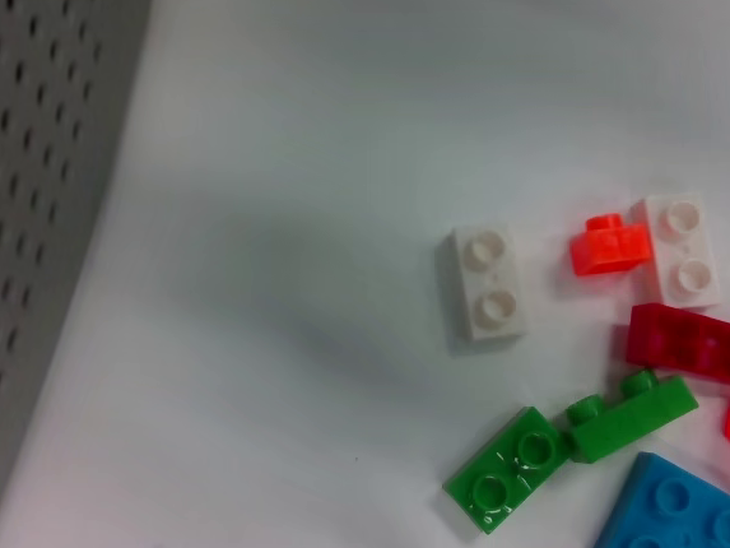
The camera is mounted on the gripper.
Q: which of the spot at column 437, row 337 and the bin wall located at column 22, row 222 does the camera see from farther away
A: spot at column 437, row 337
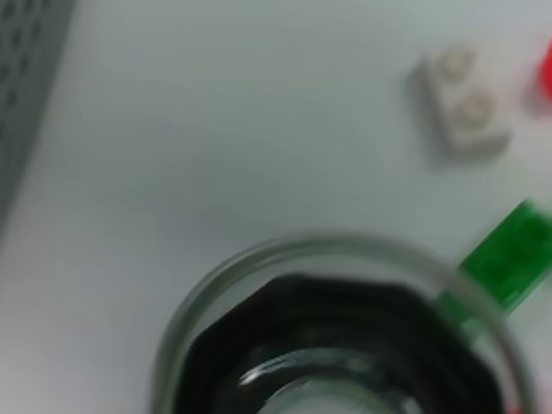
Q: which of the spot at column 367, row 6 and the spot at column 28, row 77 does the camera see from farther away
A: spot at column 367, row 6
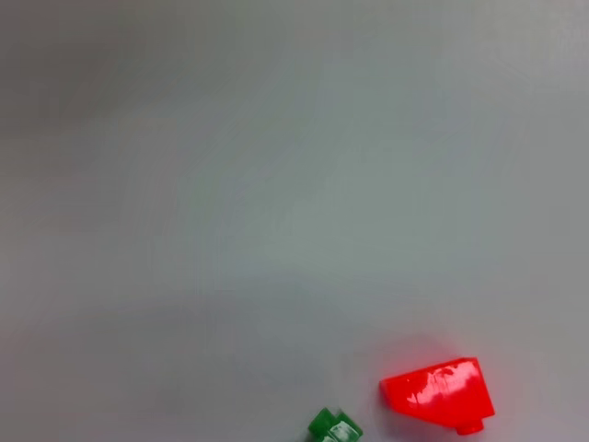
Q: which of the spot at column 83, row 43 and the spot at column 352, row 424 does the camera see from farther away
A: spot at column 83, row 43
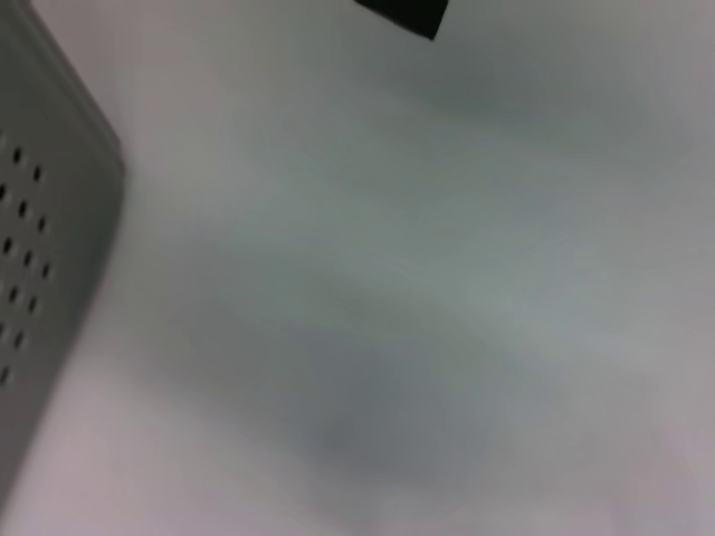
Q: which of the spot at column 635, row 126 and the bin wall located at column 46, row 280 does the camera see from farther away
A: spot at column 635, row 126
